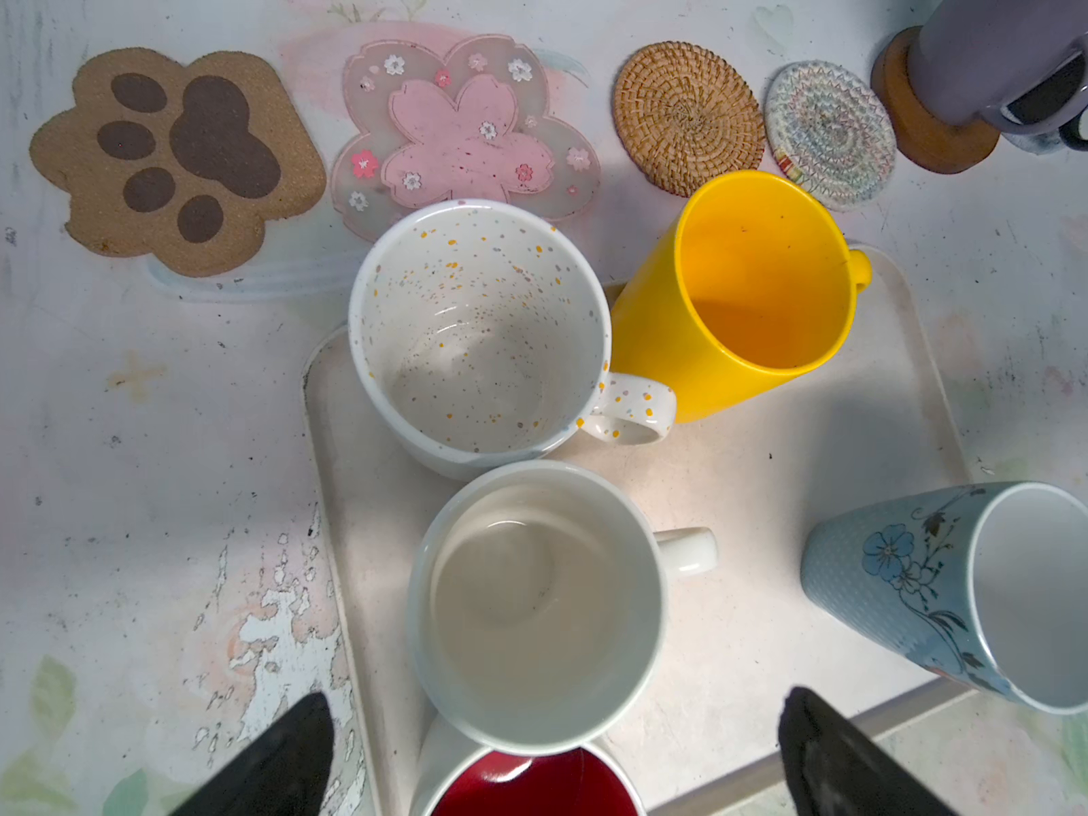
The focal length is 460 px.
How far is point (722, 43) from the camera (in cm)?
32.1
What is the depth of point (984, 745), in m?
0.284
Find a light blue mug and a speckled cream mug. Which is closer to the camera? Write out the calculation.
Light blue mug: pixel (931, 548), depth ≈ 19.1 cm
Speckled cream mug: pixel (478, 307), depth ≈ 23.1 cm
Depths: 19.1 < 23.1
Closer to the camera: light blue mug
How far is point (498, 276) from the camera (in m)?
0.200
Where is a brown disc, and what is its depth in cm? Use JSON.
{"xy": [687, 114], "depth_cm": 30.0}
